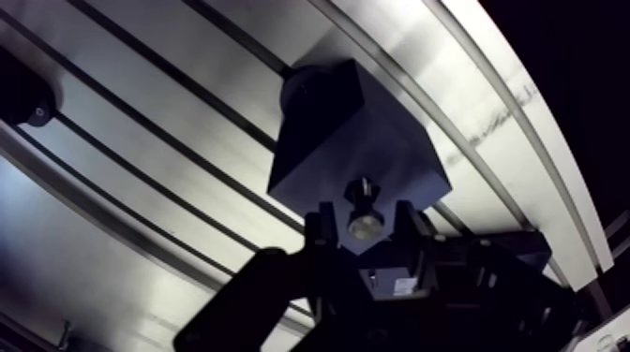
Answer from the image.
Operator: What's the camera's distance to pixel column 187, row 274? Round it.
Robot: 35 cm
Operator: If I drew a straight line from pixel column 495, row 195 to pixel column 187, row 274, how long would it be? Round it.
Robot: 31 cm
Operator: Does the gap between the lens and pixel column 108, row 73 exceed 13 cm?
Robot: yes
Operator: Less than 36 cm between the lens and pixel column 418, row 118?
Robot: yes
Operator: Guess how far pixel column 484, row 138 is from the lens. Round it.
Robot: 25 cm
